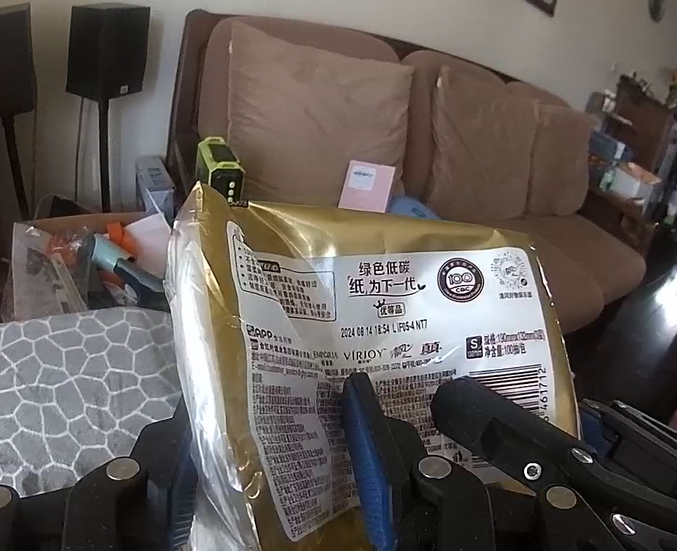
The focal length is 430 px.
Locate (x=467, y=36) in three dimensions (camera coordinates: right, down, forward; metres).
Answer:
(0.545, -0.939, 1.486)

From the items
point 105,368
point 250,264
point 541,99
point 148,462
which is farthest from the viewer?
point 541,99

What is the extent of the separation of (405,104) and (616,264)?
108.6 centimetres

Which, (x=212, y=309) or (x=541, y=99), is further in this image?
(x=541, y=99)

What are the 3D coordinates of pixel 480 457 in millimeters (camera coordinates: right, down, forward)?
(44, 54, 118)

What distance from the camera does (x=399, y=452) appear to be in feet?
0.286

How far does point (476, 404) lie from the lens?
11.7 cm

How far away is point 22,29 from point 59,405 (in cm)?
72.7

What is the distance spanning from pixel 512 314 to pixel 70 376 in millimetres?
383

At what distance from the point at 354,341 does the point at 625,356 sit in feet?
7.693

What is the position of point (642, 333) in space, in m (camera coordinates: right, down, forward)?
(1.857, 0.336, 2.131)

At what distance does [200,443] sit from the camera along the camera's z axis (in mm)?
83

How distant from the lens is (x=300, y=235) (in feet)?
0.430

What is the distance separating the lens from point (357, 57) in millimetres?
1098

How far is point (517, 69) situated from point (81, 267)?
191.5 centimetres

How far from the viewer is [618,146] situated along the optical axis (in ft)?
7.343

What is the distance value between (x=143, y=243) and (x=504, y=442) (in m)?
0.854

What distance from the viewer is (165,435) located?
3.33 inches

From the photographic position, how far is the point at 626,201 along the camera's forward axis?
1.844 metres

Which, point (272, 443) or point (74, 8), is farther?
point (74, 8)

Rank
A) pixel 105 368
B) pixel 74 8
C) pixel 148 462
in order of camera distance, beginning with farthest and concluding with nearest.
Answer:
pixel 74 8, pixel 105 368, pixel 148 462

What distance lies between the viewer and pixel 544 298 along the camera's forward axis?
0.134 metres

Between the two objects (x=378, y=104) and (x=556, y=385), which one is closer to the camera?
(x=556, y=385)
